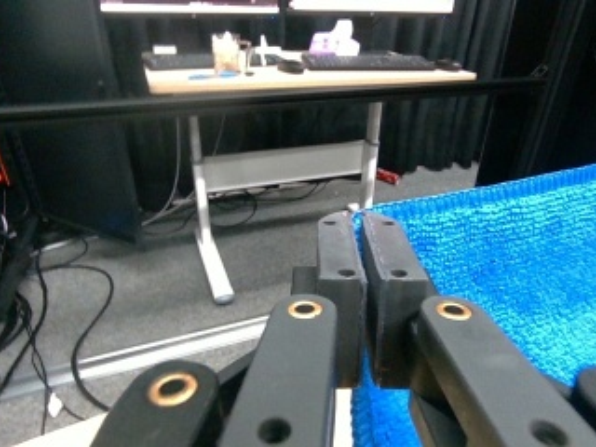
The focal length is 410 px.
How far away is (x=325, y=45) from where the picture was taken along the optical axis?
1.36m

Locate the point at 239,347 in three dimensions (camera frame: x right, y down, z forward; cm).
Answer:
(-17.7, 37.6, 123.5)

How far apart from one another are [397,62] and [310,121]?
75.0cm

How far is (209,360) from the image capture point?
1194 mm

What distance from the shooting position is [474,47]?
7.054 ft

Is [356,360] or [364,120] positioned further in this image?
[364,120]

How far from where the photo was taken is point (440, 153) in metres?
2.42

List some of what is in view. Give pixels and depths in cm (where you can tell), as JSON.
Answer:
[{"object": "cloth", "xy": [570, 269]}, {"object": "black rail", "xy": [228, 105], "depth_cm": 89.7}]

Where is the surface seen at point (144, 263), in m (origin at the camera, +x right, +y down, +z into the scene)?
(-0.597, 0.156, 1.599)

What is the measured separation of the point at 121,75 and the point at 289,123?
0.75m

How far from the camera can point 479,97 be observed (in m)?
2.31

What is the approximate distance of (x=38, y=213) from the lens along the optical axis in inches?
65.89

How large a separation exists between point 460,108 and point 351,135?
2.357 feet

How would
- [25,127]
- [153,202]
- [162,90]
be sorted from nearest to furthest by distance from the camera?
[25,127]
[162,90]
[153,202]

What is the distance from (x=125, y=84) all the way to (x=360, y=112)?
112.0 cm

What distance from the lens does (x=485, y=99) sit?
2.32 metres

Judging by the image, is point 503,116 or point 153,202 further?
point 153,202

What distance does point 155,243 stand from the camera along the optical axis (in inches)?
67.54
